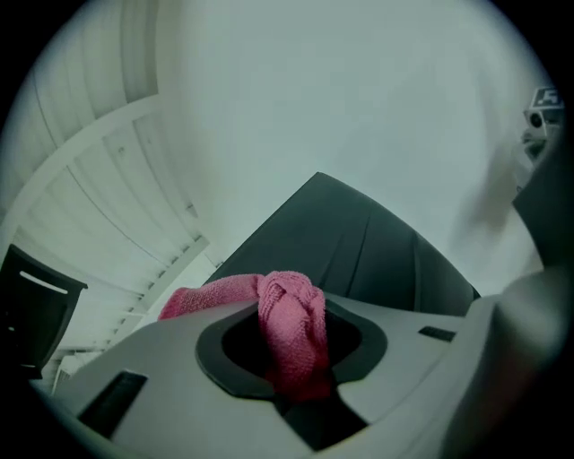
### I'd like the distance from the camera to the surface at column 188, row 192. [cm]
about 106.5 cm

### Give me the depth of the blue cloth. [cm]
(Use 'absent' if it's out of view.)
absent

